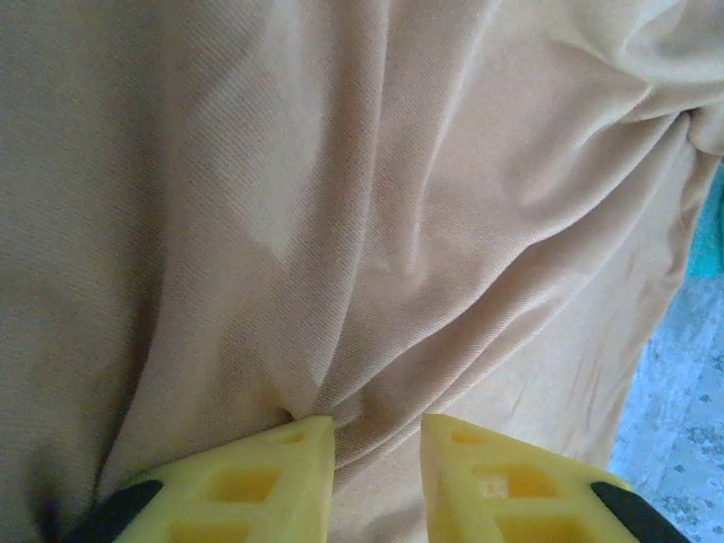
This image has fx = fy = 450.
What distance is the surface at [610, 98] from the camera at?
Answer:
Approximately 0.140 m.
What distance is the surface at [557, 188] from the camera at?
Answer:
Approximately 0.133 m.
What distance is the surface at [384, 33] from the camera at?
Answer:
Approximately 0.072 m.
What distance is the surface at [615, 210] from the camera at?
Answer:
Approximately 0.165 m.
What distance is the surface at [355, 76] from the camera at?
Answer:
Approximately 0.073 m.
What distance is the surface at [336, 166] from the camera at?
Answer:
Approximately 0.077 m.
